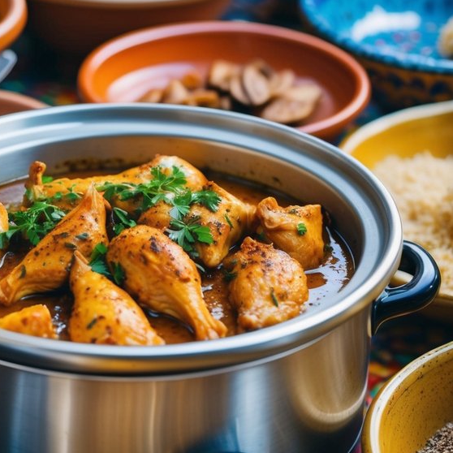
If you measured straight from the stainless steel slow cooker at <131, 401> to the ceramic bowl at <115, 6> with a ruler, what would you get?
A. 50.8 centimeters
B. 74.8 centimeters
A

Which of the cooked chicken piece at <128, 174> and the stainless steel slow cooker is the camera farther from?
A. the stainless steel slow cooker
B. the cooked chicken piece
B

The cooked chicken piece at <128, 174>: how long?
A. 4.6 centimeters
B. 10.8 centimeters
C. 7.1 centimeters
B

